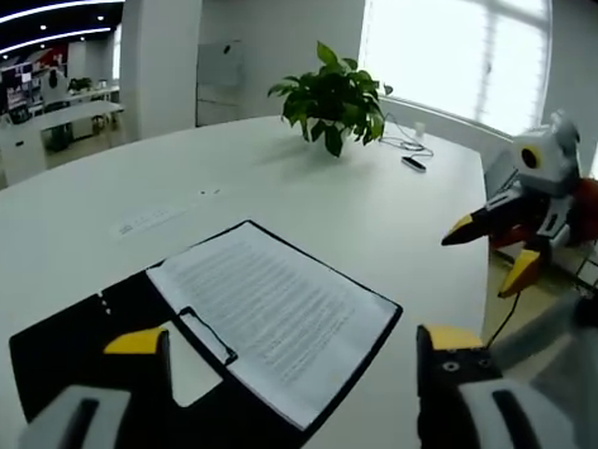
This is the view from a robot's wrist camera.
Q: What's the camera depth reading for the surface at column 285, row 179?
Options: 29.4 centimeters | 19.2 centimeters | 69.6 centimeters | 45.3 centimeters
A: 69.6 centimeters
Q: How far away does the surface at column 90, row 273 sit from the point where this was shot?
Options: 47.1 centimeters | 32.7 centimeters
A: 32.7 centimeters
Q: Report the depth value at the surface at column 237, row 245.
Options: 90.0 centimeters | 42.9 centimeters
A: 42.9 centimeters
